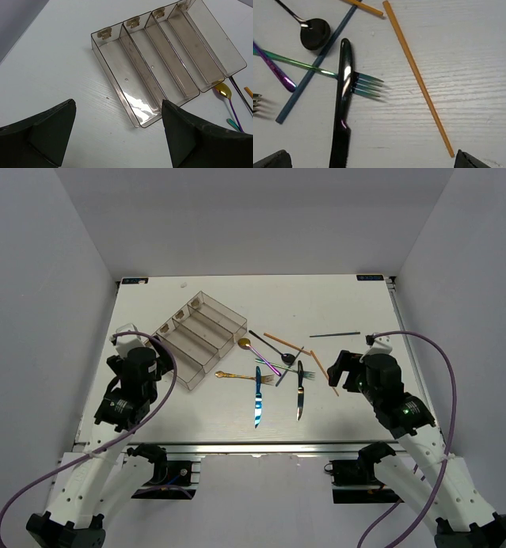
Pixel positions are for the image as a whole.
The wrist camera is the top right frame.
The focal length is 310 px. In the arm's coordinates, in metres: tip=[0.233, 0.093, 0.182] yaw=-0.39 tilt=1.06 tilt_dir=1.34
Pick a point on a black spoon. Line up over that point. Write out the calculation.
Black spoon: at (284, 7)
Going straight down, the gripper lands at: (424, 165)
Offset right in the image ≈ -0.171 m
Offset up in the image ≈ 0.193 m
Image right, in the arm's axes = (cos(yaw), sin(yaw)) = (cos(-0.39), sin(-0.39)) = (0.925, -0.380)
Image up, in the arm's axes = (-sin(yaw), cos(yaw)) = (0.380, 0.925)
Move = offset right * image right + offset up * image up = -0.171 * (0.925, -0.380) + 0.193 * (0.380, 0.925) = (-0.085, 0.244) m
Target = tip + move = (0.233, 0.093) + (-0.085, 0.244) = (0.148, 0.337) m
Distance to move = sqrt((-0.085)^2 + 0.244^2) = 0.258 m
Lined up to begin with (within 0.02 m)? 0.258 >= 0.02, so no
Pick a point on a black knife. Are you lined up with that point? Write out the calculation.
Black knife: at (341, 135)
Going straight down, the gripper lands at: (424, 165)
Offset right in the image ≈ -0.090 m
Offset up in the image ≈ 0.032 m
Image right, in the arm's axes = (cos(yaw), sin(yaw)) = (cos(-0.39), sin(-0.39)) = (0.925, -0.380)
Image up, in the arm's axes = (-sin(yaw), cos(yaw)) = (0.380, 0.925)
Move = offset right * image right + offset up * image up = -0.090 * (0.925, -0.380) + 0.032 * (0.380, 0.925) = (-0.071, 0.064) m
Target = tip + move = (0.233, 0.093) + (-0.071, 0.064) = (0.162, 0.157) m
Distance to move = sqrt((-0.071)^2 + 0.064^2) = 0.096 m
Lined up (within 0.02 m)? 0.096 >= 0.02, so no
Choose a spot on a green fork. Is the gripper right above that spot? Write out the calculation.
Green fork: at (314, 71)
Going straight down, the gripper lands at: (424, 165)
Offset right in the image ≈ -0.127 m
Offset up in the image ≈ 0.108 m
Image right, in the arm's axes = (cos(yaw), sin(yaw)) = (cos(-0.39), sin(-0.39)) = (0.925, -0.380)
Image up, in the arm's axes = (-sin(yaw), cos(yaw)) = (0.380, 0.925)
Move = offset right * image right + offset up * image up = -0.127 * (0.925, -0.380) + 0.108 * (0.380, 0.925) = (-0.076, 0.148) m
Target = tip + move = (0.233, 0.093) + (-0.076, 0.148) = (0.157, 0.241) m
Distance to move = sqrt((-0.076)^2 + 0.148^2) = 0.166 m
Lined up (within 0.02 m)? 0.166 >= 0.02, so no
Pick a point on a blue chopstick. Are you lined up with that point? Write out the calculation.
Blue chopstick: at (323, 54)
Going straight down, the gripper lands at: (424, 165)
Offset right in the image ≈ -0.115 m
Offset up in the image ≈ 0.128 m
Image right, in the arm's axes = (cos(yaw), sin(yaw)) = (cos(-0.39), sin(-0.39)) = (0.925, -0.380)
Image up, in the arm's axes = (-sin(yaw), cos(yaw)) = (0.380, 0.925)
Move = offset right * image right + offset up * image up = -0.115 * (0.925, -0.380) + 0.128 * (0.380, 0.925) = (-0.058, 0.162) m
Target = tip + move = (0.233, 0.093) + (-0.058, 0.162) = (0.175, 0.255) m
Distance to move = sqrt((-0.058)^2 + 0.162^2) = 0.172 m
Lined up (within 0.02 m)? 0.172 >= 0.02, so no
